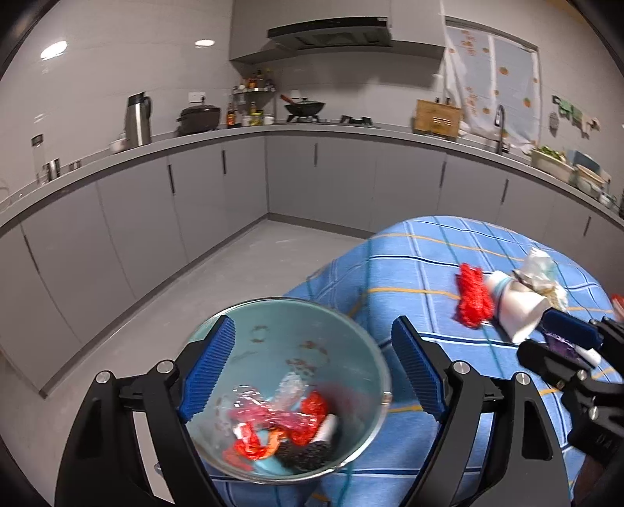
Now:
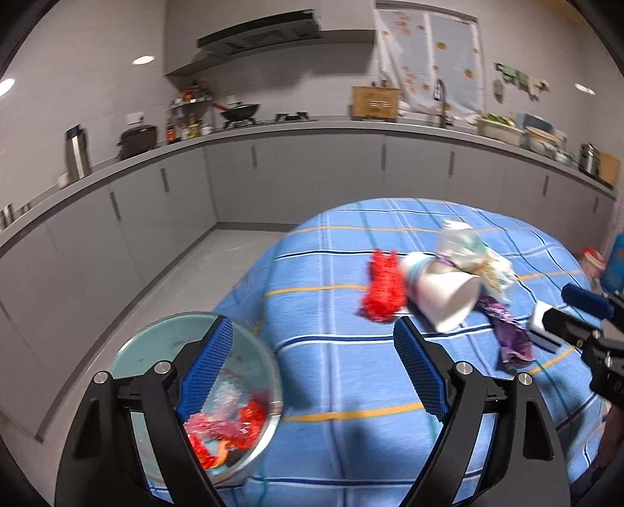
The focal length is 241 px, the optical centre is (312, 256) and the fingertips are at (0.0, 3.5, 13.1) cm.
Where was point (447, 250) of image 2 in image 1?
[530, 273]
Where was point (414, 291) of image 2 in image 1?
[498, 304]
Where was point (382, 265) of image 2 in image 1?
[472, 278]
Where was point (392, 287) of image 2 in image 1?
[483, 298]
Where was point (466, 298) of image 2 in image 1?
[534, 317]
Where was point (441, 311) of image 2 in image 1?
[520, 324]
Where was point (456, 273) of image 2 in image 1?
[532, 293]
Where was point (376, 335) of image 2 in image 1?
[470, 339]
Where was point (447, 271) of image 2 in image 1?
[525, 290]
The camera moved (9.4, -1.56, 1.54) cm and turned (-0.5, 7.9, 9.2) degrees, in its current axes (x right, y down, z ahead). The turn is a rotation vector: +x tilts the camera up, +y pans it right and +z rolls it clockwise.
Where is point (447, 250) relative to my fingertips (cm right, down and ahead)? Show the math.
Same point in image 1: (530, 273)
Lens distortion: too large to triangulate
Estimated depth ≈ 21.7 cm
Right of the camera ≈ 13.7 cm
Down from the camera ≈ -0.6 cm
From the fingertips = (right, down, depth) - fingertips = (13.7, -0.6, 21.7) - (0.0, 3.5, 13.1) = (13.7, -4.1, 8.6) cm
Between the fingers? no
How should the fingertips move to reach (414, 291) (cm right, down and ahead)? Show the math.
Same point in image 1: (498, 304)
Lens distortion: too large to triangulate
Estimated depth ≈ 24.9 cm
Right of the camera ≈ 11.3 cm
Down from the camera ≈ 3.9 cm
From the fingertips = (right, down, depth) - fingertips = (11.3, 3.9, 24.9) - (0.0, 3.5, 13.1) = (11.3, 0.4, 11.8) cm
Between the fingers? no
